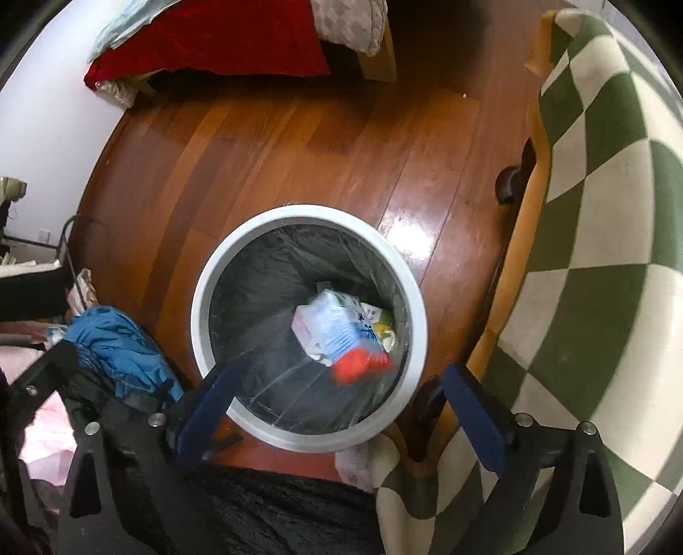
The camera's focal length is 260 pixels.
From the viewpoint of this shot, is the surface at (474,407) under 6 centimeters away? no
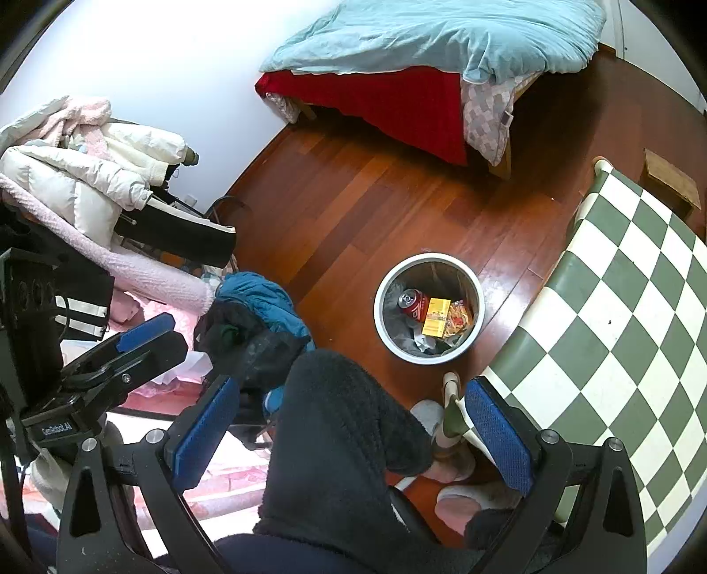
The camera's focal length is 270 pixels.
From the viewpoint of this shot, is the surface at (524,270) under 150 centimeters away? yes
